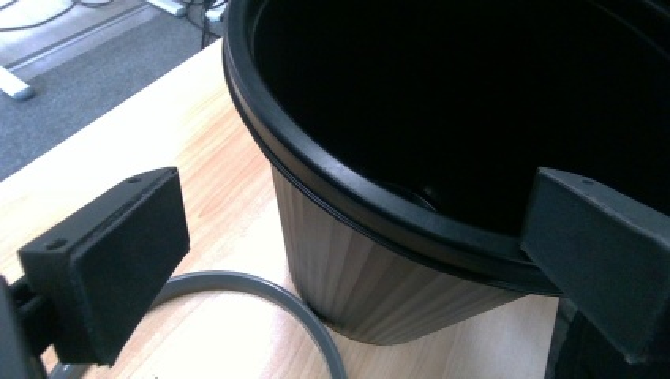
Q: Which lies at a shorter distance from the camera: pixel (342,307) or pixel (30,168)?
A: Pixel (342,307)
Q: Which sits closer to the camera, pixel (141,269) or pixel (323,125), in this frame?
A: Pixel (141,269)
Q: Tell me if pixel (56,27) is beyond 91 cm from the camera. Write 1 for yes and 0 for no.
A: 1
